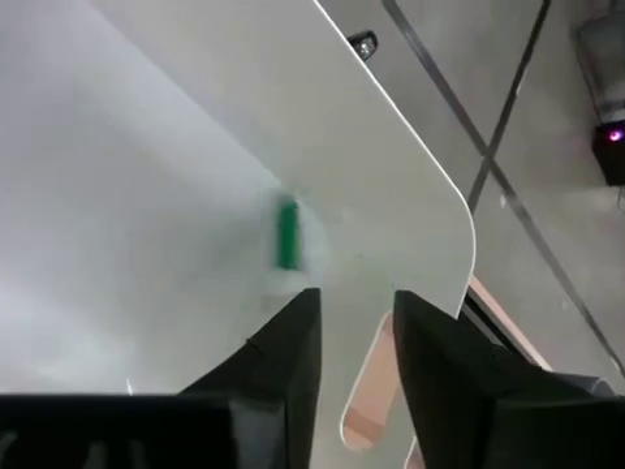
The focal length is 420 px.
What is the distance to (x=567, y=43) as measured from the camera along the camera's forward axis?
2.732 metres

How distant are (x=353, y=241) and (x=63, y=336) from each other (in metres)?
0.127

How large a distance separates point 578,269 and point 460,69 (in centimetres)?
170.0

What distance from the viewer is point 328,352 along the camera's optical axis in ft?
0.618

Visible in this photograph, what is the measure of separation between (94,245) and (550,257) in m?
2.787

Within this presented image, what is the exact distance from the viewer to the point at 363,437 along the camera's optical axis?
24.2 cm

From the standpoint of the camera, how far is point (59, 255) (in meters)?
0.148

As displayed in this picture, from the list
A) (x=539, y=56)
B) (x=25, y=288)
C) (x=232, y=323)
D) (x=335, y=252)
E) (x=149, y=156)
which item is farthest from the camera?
(x=539, y=56)

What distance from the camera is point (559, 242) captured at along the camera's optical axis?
2.573m

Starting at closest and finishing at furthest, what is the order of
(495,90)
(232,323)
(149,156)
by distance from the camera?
1. (149,156)
2. (232,323)
3. (495,90)

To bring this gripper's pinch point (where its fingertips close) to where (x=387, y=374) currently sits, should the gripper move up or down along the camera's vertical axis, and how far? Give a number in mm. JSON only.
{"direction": "down", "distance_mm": 65}

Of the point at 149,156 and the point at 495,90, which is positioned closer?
the point at 149,156

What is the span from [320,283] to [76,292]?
0.357 ft

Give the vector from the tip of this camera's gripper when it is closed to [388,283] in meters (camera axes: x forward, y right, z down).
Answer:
(0.077, 0.020, 0.002)

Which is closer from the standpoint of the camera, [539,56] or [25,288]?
[25,288]

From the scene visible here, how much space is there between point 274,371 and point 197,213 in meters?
0.127

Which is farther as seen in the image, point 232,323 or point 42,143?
point 232,323

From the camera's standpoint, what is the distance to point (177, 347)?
17.5cm

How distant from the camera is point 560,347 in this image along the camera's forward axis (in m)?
2.542

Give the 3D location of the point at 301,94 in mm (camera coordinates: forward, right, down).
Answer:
(148, -4, -49)

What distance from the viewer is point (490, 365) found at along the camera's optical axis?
2.60 inches

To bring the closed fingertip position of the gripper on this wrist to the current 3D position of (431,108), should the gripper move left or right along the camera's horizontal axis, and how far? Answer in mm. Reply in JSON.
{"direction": "right", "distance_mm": 491}

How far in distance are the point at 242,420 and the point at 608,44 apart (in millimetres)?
4197

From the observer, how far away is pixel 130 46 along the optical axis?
0.162 metres

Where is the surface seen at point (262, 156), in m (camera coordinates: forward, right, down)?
(0.195, -0.023, -0.035)

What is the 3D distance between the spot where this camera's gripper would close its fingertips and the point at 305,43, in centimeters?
8.2

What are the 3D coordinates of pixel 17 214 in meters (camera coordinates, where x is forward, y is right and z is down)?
(0.141, -0.097, -0.007)
